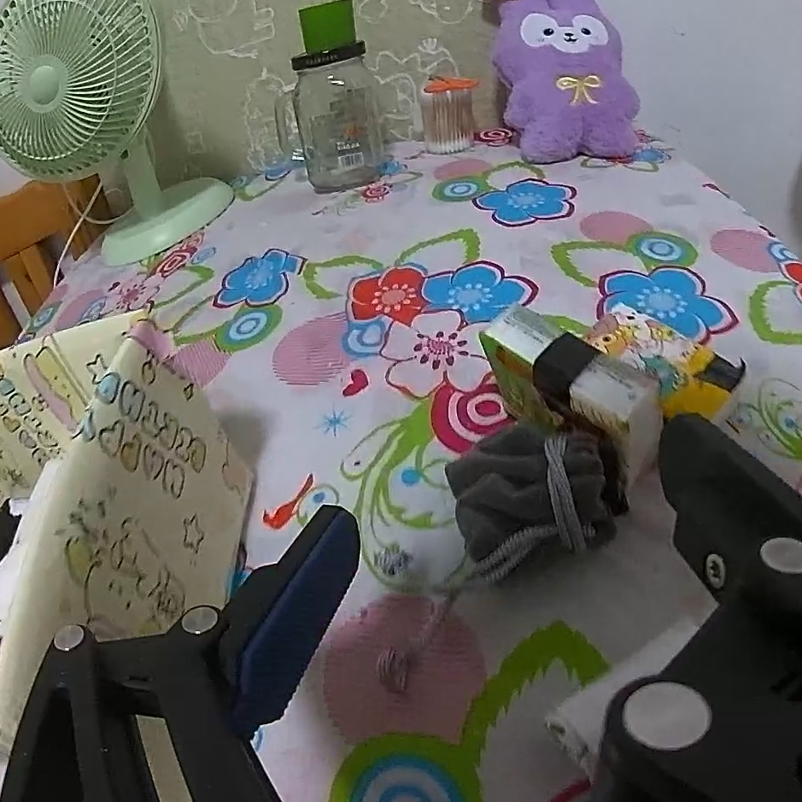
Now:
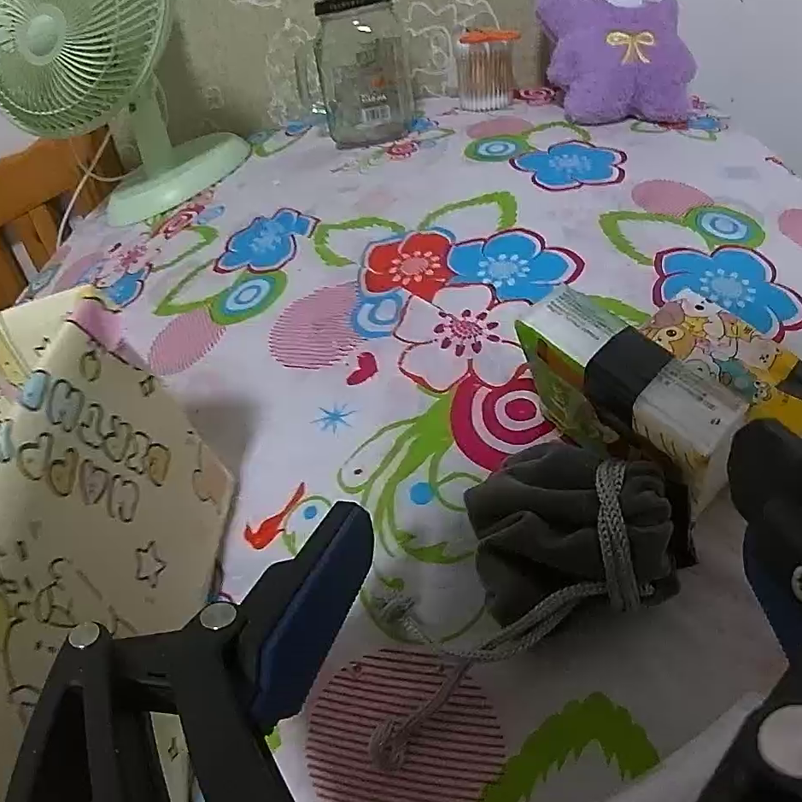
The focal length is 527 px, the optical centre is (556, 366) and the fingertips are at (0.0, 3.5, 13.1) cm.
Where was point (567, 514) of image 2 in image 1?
[523, 474]
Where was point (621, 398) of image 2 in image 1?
[564, 387]
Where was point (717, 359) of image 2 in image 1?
[644, 357]
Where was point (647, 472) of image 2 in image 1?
[584, 440]
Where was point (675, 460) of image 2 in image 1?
[604, 429]
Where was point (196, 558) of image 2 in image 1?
[225, 535]
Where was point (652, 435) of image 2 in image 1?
[585, 410]
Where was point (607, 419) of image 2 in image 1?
[554, 406]
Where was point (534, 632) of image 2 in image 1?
[502, 566]
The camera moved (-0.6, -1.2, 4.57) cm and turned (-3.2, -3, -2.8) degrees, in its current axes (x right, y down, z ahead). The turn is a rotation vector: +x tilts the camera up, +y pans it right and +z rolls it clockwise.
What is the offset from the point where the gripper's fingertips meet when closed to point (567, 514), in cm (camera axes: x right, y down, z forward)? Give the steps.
Same point in image 1: (523, 474)
Lens distortion: small
Corrected for the turn = (523, 474) rotated by (3.2, 3, 2.8) degrees = (546, 442)
Parallax in y = 442 − 514 = -72 px
Pixels from centre = 442 − 366 = 76 px
Depth = (focal length × move down − pixels from centre × move ahead) ÷ parallax = (527 × (-1.2) − 76 × 4.57) ÷ (-72) = (-632.4 − 347.32) ÷ (-72) = -979.72 ÷ (-72) = 13.6 cm
Right of the camera = (x − centre x) × depth ÷ focal length = (567 − 556) × 13.6 ÷ 527 = 0.3 cm
Down from the camera = (y − centre y) × depth ÷ focal length = (514 − 366) × 13.6 ÷ 527 = 3.8 cm
Offset = (right, down, depth) − fingertips = (0.3, 3.8, 13.6) − (0.0, 3.5, 13.1) = (0.3, 0.3, 0.5) cm
If I closed now, would that point be between the fingertips? yes
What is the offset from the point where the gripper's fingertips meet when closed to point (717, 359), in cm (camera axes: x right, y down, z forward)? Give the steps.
Same point in image 1: (644, 357)
Lens distortion: too large to triangulate
Estimated depth ≈ 17.9 cm
Right of the camera ≈ 5.7 cm
Down from the camera ≈ -0.3 cm
Offset = (right, down, depth) − fingertips = (5.7, -0.3, 17.9) − (0.0, 3.5, 13.1) = (5.7, -3.8, 4.8) cm
If I closed now, would that point be between the fingertips? no
